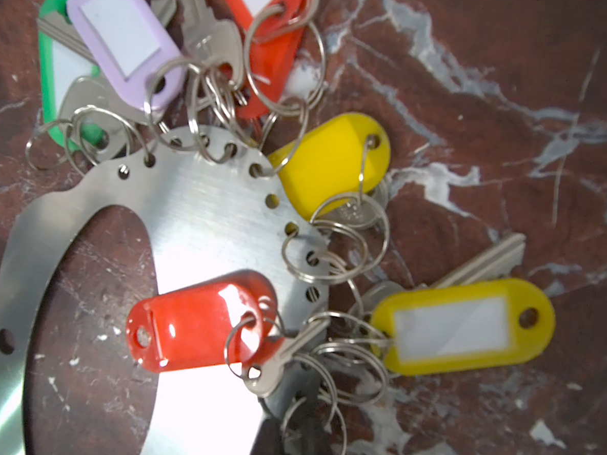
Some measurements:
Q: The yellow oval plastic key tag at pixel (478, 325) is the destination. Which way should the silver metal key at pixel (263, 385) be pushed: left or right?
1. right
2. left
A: 1
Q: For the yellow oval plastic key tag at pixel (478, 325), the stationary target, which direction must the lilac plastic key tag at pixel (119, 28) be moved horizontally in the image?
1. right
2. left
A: 1
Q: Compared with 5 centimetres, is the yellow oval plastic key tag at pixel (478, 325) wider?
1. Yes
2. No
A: 2
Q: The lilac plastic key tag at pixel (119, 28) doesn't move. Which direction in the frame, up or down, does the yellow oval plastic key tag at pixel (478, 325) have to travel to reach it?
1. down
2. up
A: 2
